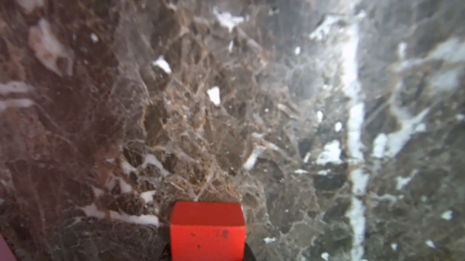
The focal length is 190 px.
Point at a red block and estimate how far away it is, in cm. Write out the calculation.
Position in the image: (207, 225)
Opposite edges: (172, 260), (242, 260)
Size in the image = 242 - 172 = 70 px
Actual size ~ 2.9 cm
Distance = focal length * actual size / size in the image = 190 * 2.9 / 70 = 7.9 cm
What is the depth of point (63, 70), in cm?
6.8
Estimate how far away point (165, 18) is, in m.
0.061
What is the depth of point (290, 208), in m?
0.086
